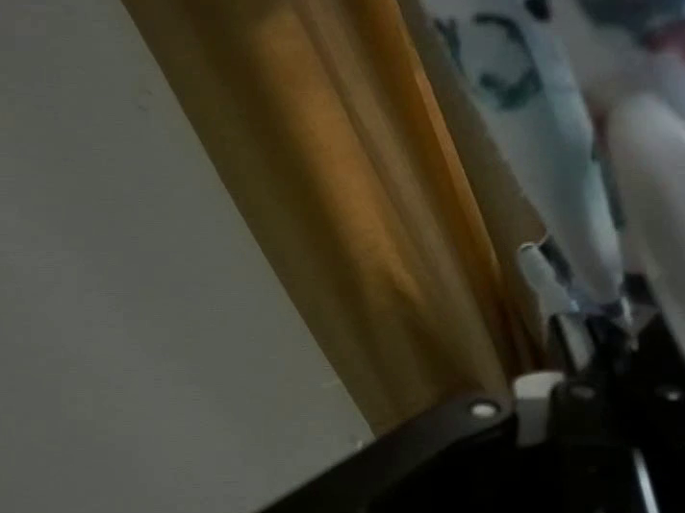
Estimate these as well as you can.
Operator: Compared with the surface at [61, 15], is the surface at [226, 506] farther from the camera?
Robot: yes
Operator: How far is the surface at [164, 258] located from the surface at [104, 481]?
Robot: about 35.3 centimetres
Operator: How far from the camera would you say the surface at [321, 409] is?
Robot: about 104.1 centimetres
Operator: How far does the surface at [164, 258] lie from the point of view of this shot?
Robot: about 97.7 centimetres
Operator: the surface at [79, 326] further than 200 centimetres from cam
Robot: no
